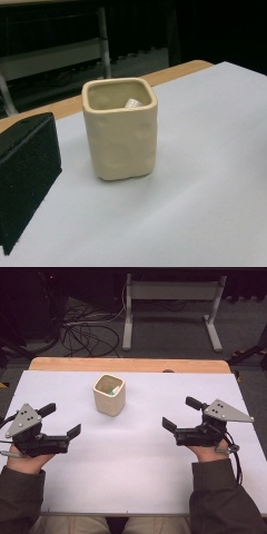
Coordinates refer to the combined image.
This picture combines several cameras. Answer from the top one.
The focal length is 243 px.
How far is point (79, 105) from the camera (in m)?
0.51
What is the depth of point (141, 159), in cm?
30.1
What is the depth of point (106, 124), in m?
0.26
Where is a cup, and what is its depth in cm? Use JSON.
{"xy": [120, 136], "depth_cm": 27.1}
